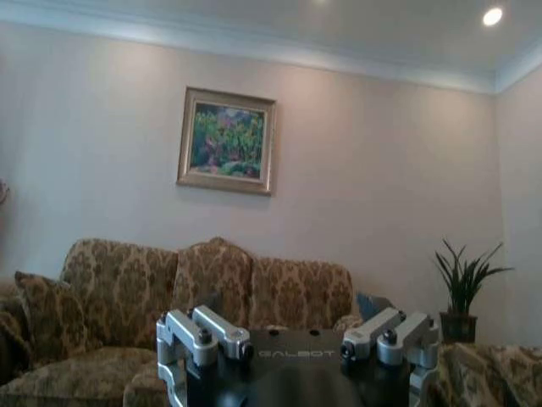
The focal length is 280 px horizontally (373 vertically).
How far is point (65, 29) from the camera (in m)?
2.41
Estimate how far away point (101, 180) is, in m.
2.24
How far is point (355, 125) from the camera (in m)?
2.52
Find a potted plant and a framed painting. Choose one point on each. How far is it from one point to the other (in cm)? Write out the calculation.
Potted plant: at (463, 289), depth ≈ 213.4 cm
Framed painting: at (225, 141), depth ≈ 237.7 cm
Difference across the image ≈ 211.0 cm
Depth difference = 237.7 - 213.4 = 24.3 cm
Straight-line distance = sqrt(difference across the image^2 + depth difference^2) = sqrt(211.0^2 + 24.3^2) = 212.4 cm
